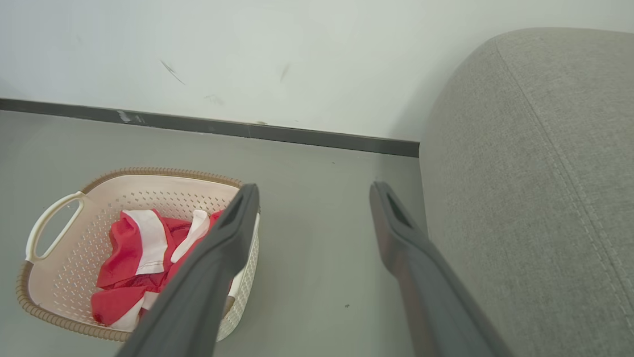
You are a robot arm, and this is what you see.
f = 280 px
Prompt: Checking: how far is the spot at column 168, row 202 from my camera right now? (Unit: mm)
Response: It's about 473 mm away.

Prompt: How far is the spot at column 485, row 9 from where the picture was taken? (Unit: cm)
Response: Roughly 41.1 cm from the viewpoint.

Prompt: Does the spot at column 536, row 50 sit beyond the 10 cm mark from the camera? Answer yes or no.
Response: yes

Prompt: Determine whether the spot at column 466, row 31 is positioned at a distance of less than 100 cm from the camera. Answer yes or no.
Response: yes

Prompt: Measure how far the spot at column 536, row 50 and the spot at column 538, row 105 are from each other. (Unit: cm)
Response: Just about 9.5 cm.

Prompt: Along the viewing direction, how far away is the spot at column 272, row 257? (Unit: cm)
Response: Around 49.9 cm.

